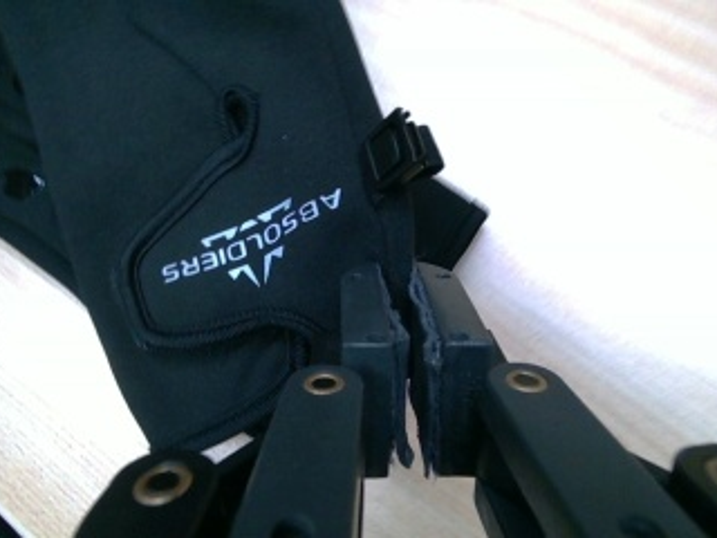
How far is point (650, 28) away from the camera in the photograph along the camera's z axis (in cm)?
16.6

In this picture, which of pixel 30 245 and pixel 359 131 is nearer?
pixel 359 131

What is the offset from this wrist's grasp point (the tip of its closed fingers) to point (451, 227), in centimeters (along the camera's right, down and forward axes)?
(2.1, -2.1, 3.8)

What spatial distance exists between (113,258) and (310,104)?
70 millimetres

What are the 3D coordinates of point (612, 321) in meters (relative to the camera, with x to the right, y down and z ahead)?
(0.074, 0.015, 0.142)

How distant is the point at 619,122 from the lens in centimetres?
15.8

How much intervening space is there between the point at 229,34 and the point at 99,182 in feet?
0.201

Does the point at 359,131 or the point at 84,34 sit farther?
the point at 84,34

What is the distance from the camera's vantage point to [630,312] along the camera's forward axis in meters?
0.142

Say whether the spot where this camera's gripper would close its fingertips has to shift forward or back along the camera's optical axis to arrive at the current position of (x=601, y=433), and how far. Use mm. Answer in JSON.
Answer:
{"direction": "back", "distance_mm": 53}

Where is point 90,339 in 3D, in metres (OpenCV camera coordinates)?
(-0.088, 0.023, 0.158)

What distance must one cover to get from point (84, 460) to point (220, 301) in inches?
3.16

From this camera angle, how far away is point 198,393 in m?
0.113

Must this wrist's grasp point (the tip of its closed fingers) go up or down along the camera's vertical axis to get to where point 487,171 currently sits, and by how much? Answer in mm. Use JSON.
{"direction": "up", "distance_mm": 40}

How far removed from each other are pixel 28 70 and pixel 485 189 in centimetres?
15.6

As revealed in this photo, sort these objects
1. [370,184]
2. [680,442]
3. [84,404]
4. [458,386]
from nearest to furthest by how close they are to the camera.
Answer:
[458,386], [370,184], [680,442], [84,404]

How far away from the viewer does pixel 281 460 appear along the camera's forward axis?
5.6 centimetres

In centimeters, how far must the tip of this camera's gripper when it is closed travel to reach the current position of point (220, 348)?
4.2

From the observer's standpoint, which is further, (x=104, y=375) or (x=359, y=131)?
(x=104, y=375)

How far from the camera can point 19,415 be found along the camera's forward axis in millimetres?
154

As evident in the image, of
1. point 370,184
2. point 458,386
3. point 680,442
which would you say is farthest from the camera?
point 680,442

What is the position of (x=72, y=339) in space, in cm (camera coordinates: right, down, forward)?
(-9.5, 2.3, 15.9)

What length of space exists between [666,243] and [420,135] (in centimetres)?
9.8

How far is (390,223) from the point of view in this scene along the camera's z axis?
0.107 metres

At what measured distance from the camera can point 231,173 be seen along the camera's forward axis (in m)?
0.127

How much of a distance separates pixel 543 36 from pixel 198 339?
0.500ft

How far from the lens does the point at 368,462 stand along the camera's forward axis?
0.074 metres
